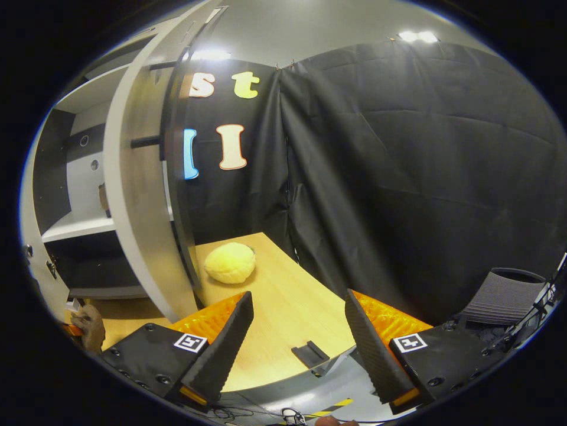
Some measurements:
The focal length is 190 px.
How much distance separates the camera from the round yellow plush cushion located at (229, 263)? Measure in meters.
0.554
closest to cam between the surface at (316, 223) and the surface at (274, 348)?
surface at (274, 348)
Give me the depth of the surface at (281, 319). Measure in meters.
0.441
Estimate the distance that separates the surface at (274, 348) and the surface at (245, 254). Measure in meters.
0.350
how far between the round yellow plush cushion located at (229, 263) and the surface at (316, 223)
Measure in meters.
0.517
